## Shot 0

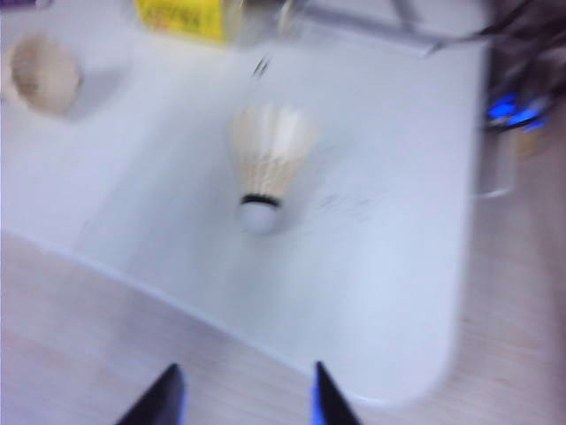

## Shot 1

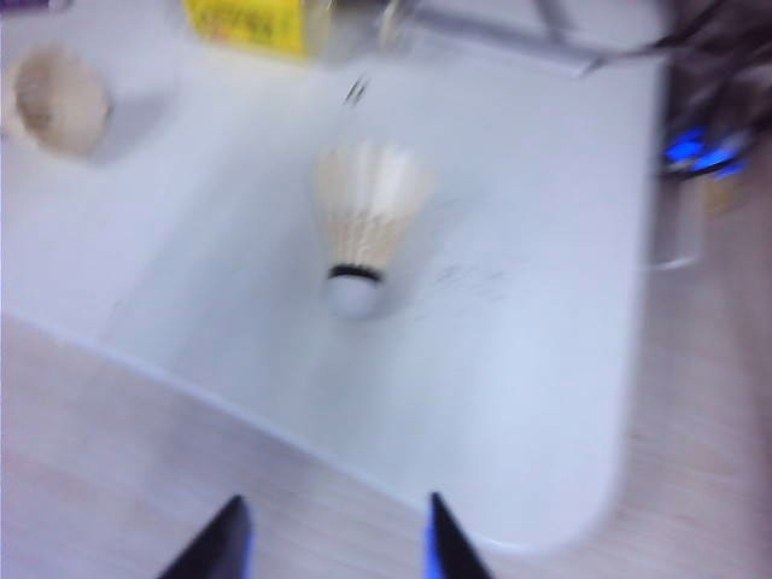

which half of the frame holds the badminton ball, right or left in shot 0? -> left
